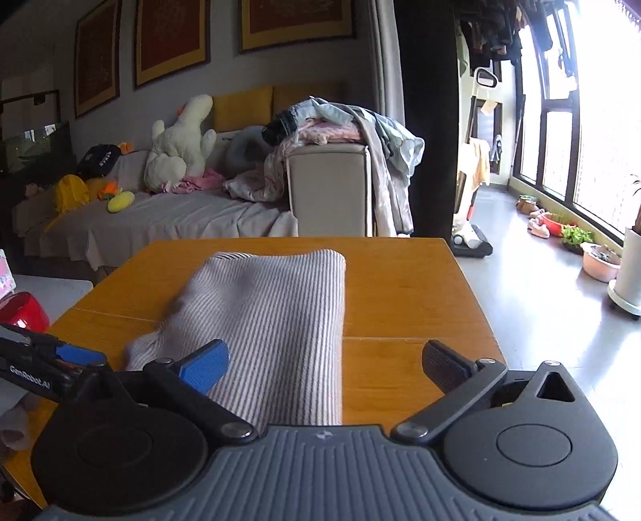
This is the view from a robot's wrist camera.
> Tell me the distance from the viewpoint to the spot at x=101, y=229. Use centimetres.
112.8cm.
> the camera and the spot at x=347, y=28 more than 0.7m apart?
Yes.
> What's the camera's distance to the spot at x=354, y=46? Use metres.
1.285m.
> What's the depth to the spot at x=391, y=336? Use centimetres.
29.1cm.
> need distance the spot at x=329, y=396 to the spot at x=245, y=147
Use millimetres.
1430mm.
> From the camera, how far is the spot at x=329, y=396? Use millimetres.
197mm.
